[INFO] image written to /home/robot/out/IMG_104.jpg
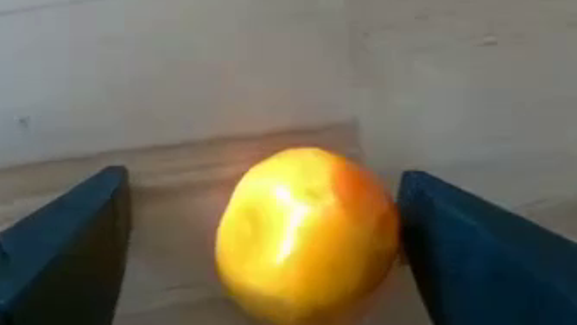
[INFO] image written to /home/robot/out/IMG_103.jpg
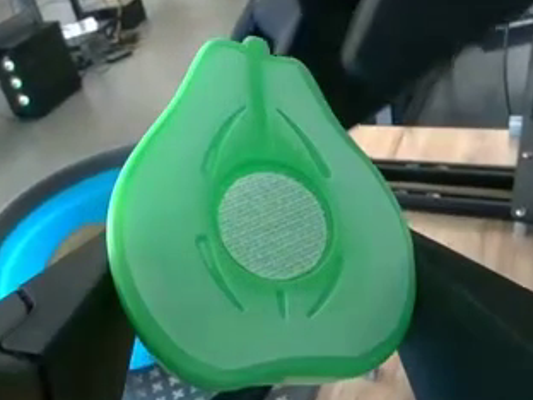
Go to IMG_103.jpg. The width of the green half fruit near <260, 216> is 0.046 metres.
